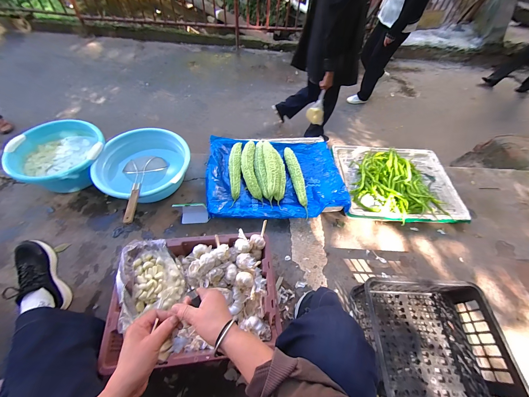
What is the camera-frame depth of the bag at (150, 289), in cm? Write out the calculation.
Edges: (123, 247), (123, 333)
Physical size across the view ≈ 26.8 cm
Size in the image = 333 - 247 = 86 px
Focal length ≈ 220 px
Depth = focal length * physical size / size in the image = 220 * 26.8 / 86 = 68.6 cm
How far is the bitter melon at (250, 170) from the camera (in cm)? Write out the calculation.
Edges: (250, 140), (258, 200)
Physical size across the view ≈ 28.4 cm
Size in the image = sqrt((258 - 250)^2 + (200 - 140)^2) = 61 px
Depth = focal length * physical size / size in the image = 220 * 28.4 / 61 = 102.4 cm
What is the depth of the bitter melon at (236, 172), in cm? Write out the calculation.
Edges: (235, 143), (234, 202)
Physical size across the view ≈ 27.4 cm
Size in the image = sqrt((235 - 234)^2 + (202 - 143)^2) = 59 px
Depth = focal length * physical size / size in the image = 220 * 27.4 / 59 = 102.2 cm
